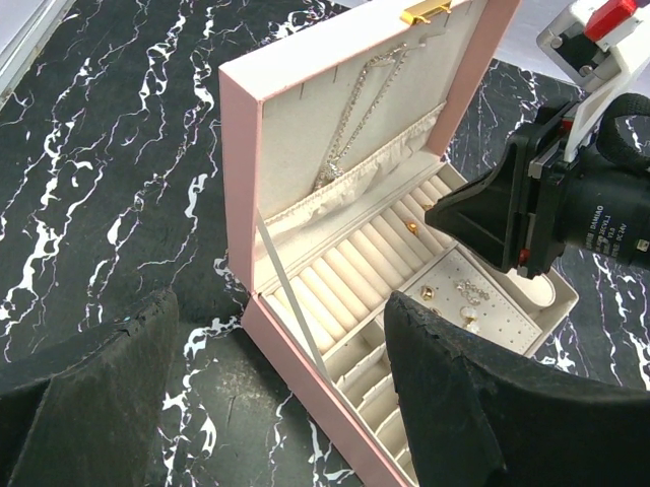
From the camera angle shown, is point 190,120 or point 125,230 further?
point 190,120

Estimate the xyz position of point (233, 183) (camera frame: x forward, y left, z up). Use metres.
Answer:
(0.234, 0.050, 0.033)

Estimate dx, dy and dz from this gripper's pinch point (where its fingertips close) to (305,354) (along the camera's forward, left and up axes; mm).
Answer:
(154, -2, -58)

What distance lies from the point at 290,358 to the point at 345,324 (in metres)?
0.049

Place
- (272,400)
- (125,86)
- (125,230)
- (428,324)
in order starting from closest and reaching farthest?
(428,324)
(272,400)
(125,230)
(125,86)

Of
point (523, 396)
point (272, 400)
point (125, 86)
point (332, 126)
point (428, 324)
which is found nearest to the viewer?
point (523, 396)

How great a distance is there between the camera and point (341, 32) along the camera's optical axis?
205 millimetres

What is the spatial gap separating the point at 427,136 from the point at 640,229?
0.657ft

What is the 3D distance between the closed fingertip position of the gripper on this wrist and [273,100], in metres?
0.108

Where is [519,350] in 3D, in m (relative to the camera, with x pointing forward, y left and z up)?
(0.356, -0.152, -0.084)

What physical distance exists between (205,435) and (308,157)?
0.747ft

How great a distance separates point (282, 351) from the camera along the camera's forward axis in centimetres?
33.1

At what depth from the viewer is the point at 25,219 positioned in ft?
1.188

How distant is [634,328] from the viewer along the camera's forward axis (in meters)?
0.505

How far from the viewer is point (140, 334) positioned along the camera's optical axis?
0.348ft

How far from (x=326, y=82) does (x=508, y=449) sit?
0.672ft

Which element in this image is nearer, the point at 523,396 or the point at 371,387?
the point at 523,396

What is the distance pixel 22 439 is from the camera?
0.189ft

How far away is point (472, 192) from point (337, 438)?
0.210 metres

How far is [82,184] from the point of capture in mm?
391

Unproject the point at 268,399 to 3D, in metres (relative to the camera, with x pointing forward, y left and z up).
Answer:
(0.360, 0.047, -0.129)

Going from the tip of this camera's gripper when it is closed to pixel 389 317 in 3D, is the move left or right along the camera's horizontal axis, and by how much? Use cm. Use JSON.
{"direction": "right", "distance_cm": 3.6}

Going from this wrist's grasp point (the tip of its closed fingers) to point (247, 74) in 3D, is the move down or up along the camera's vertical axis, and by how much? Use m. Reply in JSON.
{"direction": "up", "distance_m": 0.090}

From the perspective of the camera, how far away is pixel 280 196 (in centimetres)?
28.4

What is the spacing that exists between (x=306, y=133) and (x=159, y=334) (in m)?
0.164

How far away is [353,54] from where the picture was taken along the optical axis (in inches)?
7.90

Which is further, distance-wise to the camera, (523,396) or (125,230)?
(125,230)
